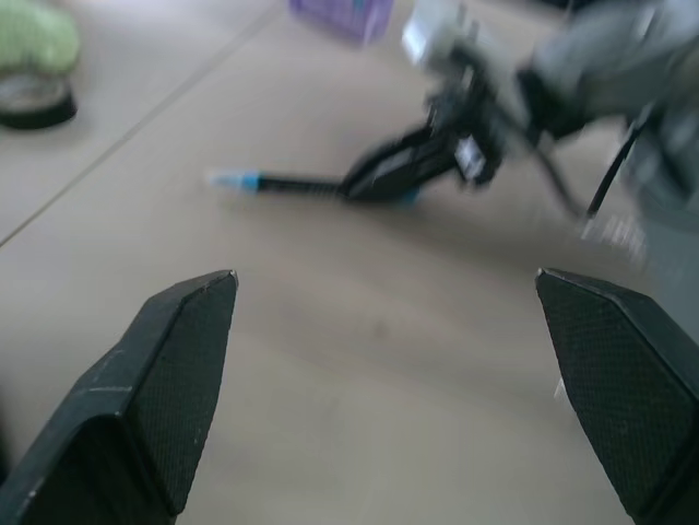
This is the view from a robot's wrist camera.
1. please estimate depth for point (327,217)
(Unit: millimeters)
280 mm.
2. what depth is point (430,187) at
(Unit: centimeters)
31.7 cm.
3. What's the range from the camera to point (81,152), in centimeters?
27.0 cm.
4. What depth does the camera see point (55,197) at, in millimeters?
247 mm.
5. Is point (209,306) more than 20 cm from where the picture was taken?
No.
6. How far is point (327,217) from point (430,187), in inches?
3.4 in.
